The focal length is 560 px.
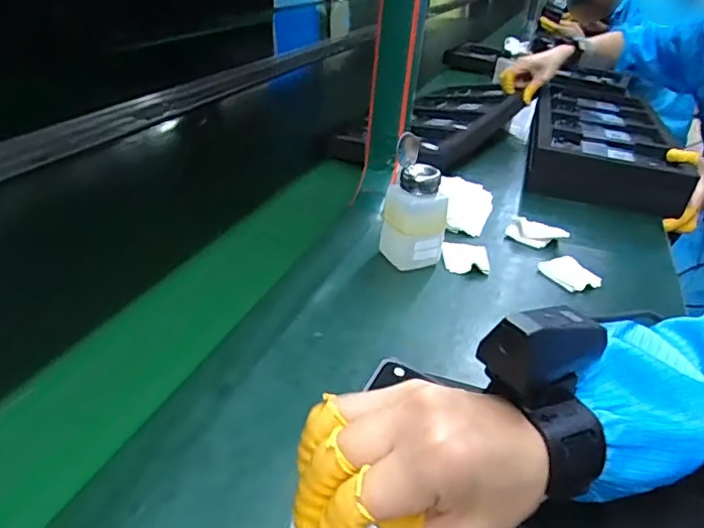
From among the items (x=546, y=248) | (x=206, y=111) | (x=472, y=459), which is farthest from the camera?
(x=206, y=111)

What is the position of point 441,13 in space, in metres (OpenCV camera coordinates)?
(0.358, -0.996, 2.229)

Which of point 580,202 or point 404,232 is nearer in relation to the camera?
point 404,232

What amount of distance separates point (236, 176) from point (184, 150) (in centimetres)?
12.0

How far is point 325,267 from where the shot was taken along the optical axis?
590mm

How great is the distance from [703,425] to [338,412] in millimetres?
184

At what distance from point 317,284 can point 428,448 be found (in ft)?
1.129

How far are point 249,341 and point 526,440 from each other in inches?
10.73

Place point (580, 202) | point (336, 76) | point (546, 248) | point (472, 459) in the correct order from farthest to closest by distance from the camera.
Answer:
1. point (336, 76)
2. point (580, 202)
3. point (546, 248)
4. point (472, 459)

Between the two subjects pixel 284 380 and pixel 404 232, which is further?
pixel 404 232

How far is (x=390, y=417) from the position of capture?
244 millimetres

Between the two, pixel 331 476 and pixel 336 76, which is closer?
pixel 331 476

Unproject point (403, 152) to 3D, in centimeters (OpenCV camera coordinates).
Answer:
(4.9, -10.6, 53.6)

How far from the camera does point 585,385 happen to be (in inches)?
11.67

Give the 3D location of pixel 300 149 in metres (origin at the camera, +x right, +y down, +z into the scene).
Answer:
(-0.114, -0.256, 1.275)

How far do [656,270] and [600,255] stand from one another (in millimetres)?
60

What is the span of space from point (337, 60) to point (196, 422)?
1.171m

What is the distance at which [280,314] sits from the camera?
19.96 inches

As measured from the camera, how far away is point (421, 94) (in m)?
1.081

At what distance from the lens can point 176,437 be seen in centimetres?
38.0

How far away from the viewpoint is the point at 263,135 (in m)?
1.218

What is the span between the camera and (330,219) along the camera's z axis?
652mm

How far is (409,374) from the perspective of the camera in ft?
1.252
